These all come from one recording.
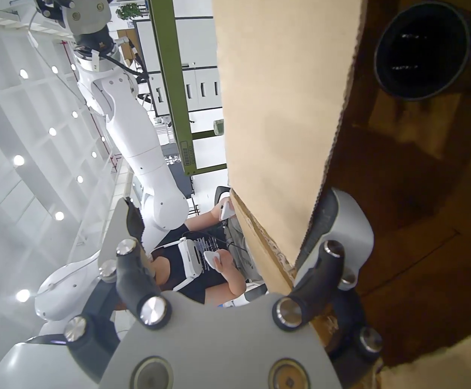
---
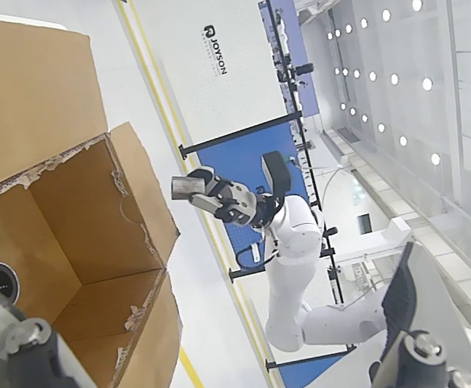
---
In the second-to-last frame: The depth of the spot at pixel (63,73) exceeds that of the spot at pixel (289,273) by 15.3 ft.
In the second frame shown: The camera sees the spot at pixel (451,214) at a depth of 21.1 ft.
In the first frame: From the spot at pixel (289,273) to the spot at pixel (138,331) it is 0.3 ft.
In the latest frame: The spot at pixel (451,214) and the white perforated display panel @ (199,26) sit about 19.2 ft from each other.
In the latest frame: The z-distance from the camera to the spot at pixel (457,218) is 20.7 ft.
